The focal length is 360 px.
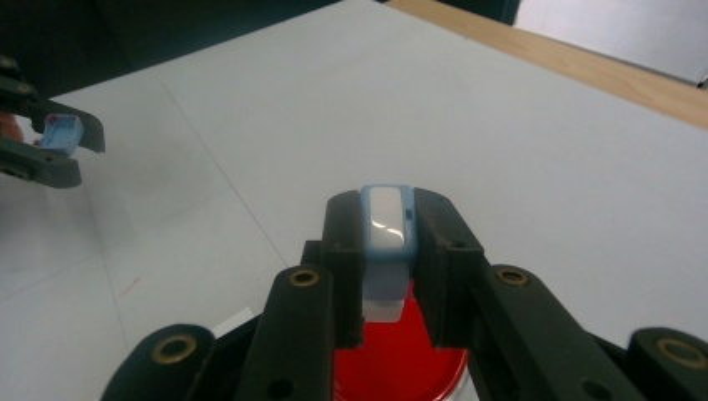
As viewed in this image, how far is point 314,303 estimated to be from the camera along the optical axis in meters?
0.063

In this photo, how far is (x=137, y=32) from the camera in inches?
37.68

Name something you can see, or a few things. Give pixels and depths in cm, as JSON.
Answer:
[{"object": "round red dish", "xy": [401, 368], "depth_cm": 15.8}]

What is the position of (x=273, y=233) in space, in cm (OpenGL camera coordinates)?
(-5.1, -2.1, -23.3)

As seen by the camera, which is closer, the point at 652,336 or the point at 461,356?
the point at 652,336

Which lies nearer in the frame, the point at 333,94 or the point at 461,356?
the point at 461,356

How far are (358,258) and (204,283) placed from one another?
167mm

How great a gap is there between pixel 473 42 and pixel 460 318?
1.257ft

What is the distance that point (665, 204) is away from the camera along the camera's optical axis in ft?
0.729

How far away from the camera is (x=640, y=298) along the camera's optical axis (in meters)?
0.184

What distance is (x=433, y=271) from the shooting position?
7.8cm

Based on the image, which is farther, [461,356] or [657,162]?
[657,162]

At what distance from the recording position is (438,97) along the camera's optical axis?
322 mm

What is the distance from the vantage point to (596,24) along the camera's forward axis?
4.410ft

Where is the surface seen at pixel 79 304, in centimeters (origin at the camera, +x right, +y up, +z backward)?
(-15.8, -6.1, -20.8)

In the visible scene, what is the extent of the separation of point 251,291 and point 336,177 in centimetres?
10.0

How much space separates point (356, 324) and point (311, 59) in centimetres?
36.1

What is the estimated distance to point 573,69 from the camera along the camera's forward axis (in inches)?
14.62
